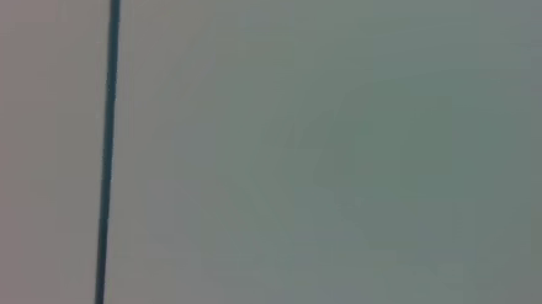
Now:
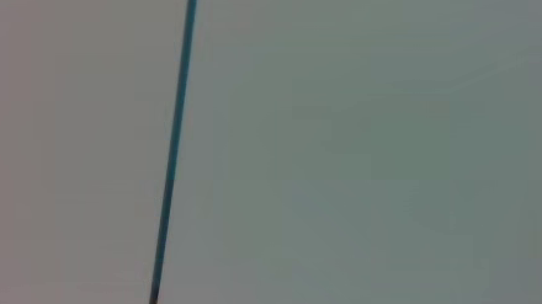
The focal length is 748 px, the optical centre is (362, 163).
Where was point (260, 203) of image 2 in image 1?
[199, 274]
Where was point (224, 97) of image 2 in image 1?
[153, 169]
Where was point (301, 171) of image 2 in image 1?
[239, 237]
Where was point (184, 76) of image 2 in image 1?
[109, 151]
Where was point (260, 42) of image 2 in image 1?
[186, 110]
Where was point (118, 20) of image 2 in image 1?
[36, 99]
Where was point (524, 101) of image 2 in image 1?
[460, 148]
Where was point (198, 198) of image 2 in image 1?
[134, 274]
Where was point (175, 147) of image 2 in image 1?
[105, 223]
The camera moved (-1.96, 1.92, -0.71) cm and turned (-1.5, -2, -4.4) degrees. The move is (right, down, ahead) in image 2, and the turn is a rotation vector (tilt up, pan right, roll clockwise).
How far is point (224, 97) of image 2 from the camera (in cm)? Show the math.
In image 1: (153, 169)
Lens distortion: small
With the camera's turn undone = (153, 169) rotated by (1.5, 2, 4.4) degrees = (182, 135)
Parallax in x = 182 - 224 = -42 px
Pixels from centre = 182 - 362 = -180 px
Depth = (focal length * move right - pixels from centre * move ahead) / parallax = (748 * (-1.96) - (-180) * (-0.71)) / (-42) = (-1466.08 - 127.8) / (-42) = -1593.88 / (-42) = 37.9 cm
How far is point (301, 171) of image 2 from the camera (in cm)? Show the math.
In image 1: (239, 237)
Lens distortion: small
With the camera's turn undone = (239, 237) rotated by (1.5, 2, 4.4) degrees = (261, 208)
Parallax in x = 261 - 301 = -40 px
Pixels from centre = 261 - 362 = -101 px
Depth = (focal length * move right - pixels from centre * move ahead) / parallax = (748 * (-1.96) - (-101) * (-0.71)) / (-40) = (-1466.08 - 71.71) / (-40) = -1537.79 / (-40) = 38.4 cm
